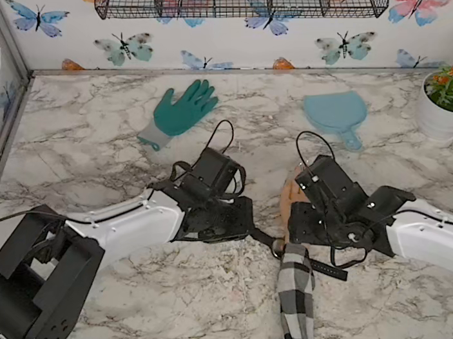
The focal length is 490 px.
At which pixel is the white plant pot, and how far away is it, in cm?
(452, 106), 103.1 cm
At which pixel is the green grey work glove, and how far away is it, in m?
(171, 118), 1.135 m
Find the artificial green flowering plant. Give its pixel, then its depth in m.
(448, 87), 0.974 m
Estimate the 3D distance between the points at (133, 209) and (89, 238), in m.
0.095
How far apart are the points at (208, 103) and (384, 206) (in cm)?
61.1
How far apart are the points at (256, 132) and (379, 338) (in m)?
0.490
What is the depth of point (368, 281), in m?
0.899
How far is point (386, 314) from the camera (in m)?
0.858
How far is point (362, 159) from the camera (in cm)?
107.7
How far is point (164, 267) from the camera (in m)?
0.912
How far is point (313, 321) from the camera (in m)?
0.820
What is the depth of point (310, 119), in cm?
112.1
